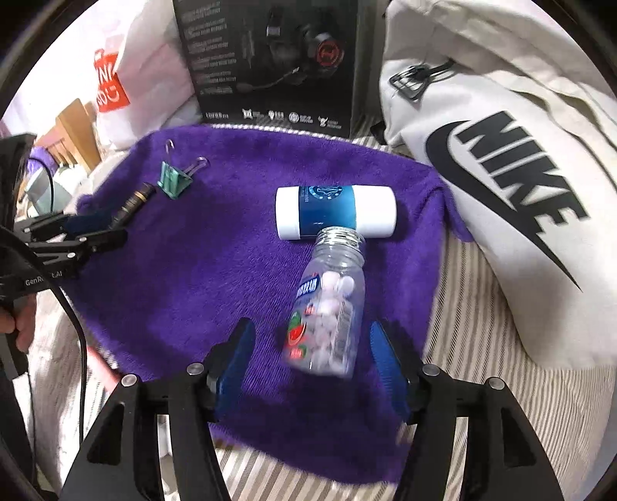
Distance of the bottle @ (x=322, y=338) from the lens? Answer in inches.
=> roughly 4.0 in
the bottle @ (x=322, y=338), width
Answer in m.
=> roughly 0.035 m
